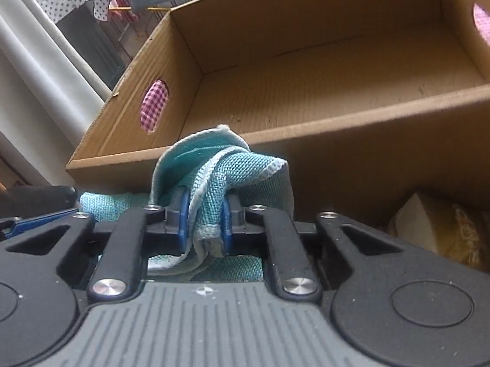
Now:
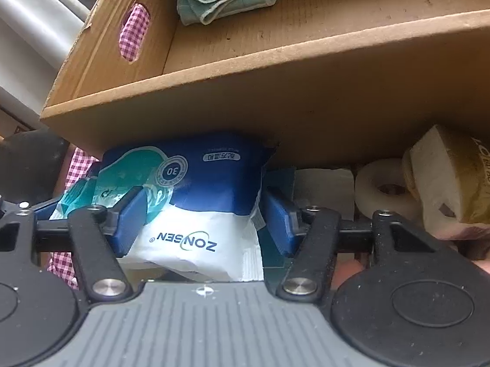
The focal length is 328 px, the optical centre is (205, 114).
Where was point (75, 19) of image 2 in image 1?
[88, 86]
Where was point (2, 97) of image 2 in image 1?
[6, 149]
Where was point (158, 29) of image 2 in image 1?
[174, 107]
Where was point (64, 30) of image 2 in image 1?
[76, 96]
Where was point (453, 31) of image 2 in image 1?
[429, 111]
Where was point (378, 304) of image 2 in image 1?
on the gripper
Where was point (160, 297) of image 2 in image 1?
on the gripper
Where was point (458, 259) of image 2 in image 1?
on the gripper
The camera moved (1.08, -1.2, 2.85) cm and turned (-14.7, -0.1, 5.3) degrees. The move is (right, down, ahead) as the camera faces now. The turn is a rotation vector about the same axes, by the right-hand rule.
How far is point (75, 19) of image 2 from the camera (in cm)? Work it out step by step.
Match in image 1: (88, 86)
Lens distortion: too large to triangulate
Depth ≈ 110.9 cm
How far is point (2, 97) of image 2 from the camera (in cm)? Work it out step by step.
Match in image 1: (6, 149)
Lens distortion: too large to triangulate
Depth ≈ 105.8 cm
